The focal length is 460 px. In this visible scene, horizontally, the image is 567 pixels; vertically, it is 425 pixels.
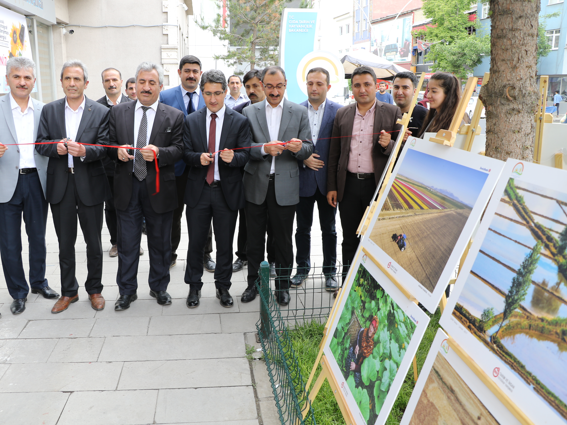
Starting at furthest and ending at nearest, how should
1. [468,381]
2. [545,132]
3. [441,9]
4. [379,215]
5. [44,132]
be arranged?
1. [441,9]
2. [44,132]
3. [545,132]
4. [379,215]
5. [468,381]

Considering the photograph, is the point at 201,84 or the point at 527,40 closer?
the point at 527,40

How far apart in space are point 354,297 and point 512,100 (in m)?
1.27

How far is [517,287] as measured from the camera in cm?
124

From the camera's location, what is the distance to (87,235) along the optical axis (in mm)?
3842

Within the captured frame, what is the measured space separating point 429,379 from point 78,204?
3.20 metres

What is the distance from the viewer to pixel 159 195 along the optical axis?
12.4 feet

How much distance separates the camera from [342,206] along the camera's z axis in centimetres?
408

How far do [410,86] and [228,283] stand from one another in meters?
2.58

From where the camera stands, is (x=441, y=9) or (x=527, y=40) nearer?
(x=527, y=40)

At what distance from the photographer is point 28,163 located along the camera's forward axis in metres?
3.66

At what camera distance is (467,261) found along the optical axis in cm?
146

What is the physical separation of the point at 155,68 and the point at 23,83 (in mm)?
1018

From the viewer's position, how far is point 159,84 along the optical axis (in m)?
3.81

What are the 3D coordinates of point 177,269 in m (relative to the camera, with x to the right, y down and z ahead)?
(-1.14, 0.62, 4.95)

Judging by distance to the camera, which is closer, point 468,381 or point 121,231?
point 468,381

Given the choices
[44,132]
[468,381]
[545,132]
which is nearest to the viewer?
[468,381]

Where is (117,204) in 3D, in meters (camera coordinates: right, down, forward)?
(-1.35, -0.06, 3.72)

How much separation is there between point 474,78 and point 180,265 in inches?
154

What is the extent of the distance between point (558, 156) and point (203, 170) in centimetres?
269

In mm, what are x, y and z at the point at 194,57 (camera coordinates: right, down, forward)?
(-935, -1639, 4830)

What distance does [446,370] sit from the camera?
4.65 ft

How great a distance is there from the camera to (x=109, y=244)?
568 cm
